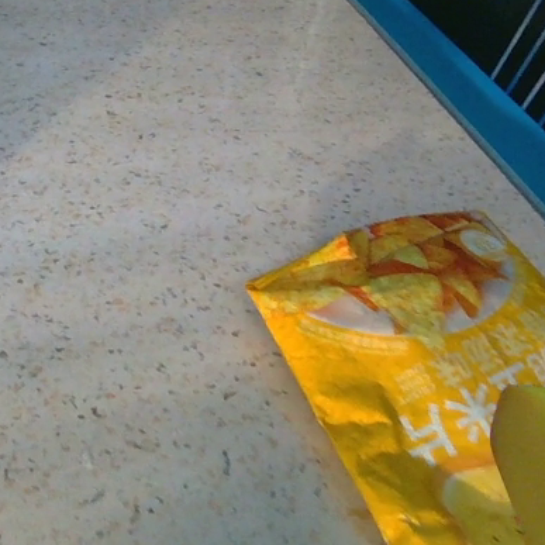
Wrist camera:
Q: how far sideways is the yellow snack bag near (403,326) from the tool tip
In m, please.
A: 0.066 meters to the right.
Q: How far away along the pointing direction is the yellow snack bag near (403,326) from the gripper fingertips? In m, please.
A: 0.088 meters.
